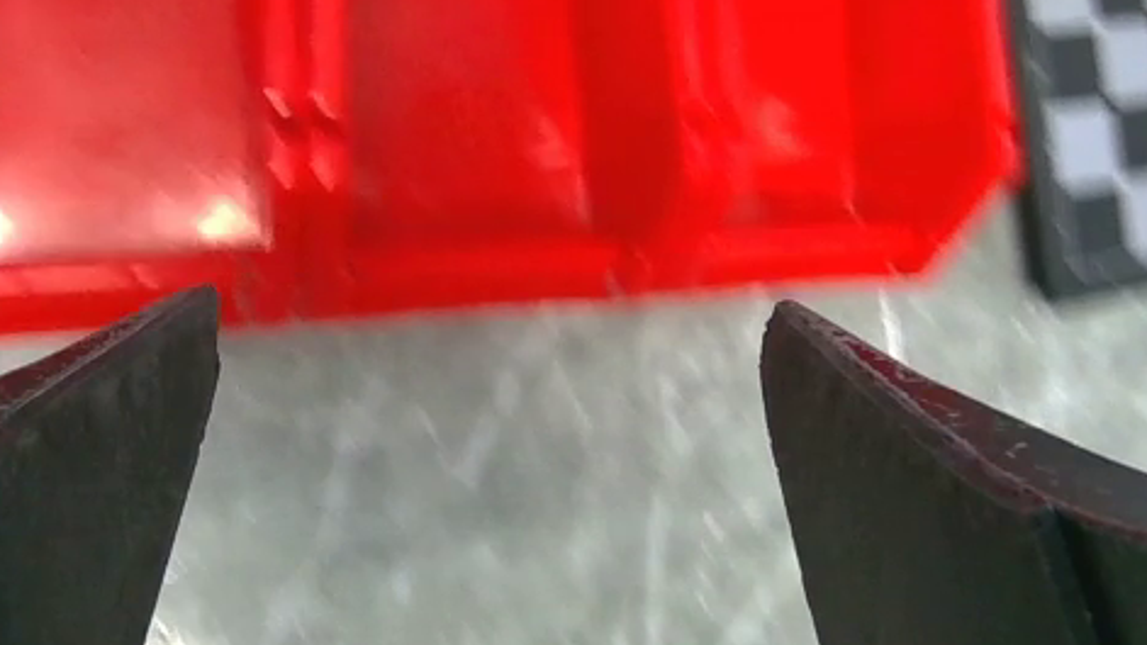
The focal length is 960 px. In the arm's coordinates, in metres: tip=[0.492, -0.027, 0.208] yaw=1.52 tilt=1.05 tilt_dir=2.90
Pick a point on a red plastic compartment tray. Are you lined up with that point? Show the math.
Red plastic compartment tray: at (310, 1)
Where the gripper would land, going straight down: (355, 320)
Offset right in the picture ~ -0.021 m
Offset up in the picture ~ 0.085 m
Picture right, in the arm's axes = (cos(yaw), sin(yaw)) = (cos(1.52), sin(1.52)) = (0.051, 0.999)
Picture up, in the arm's axes = (-sin(yaw), cos(yaw)) = (-0.999, 0.051)
Move = offset right * picture right + offset up * picture up = -0.021 * (0.051, 0.999) + 0.085 * (-0.999, 0.051) = (-0.086, -0.017) m
Target = tip + move = (0.492, -0.027) + (-0.086, -0.017) = (0.406, -0.044) m
Distance to move = sqrt((-0.086)**2 + (-0.017)**2) = 0.088 m
Lined up (within 0.02 m)? 0.088 >= 0.02, so no
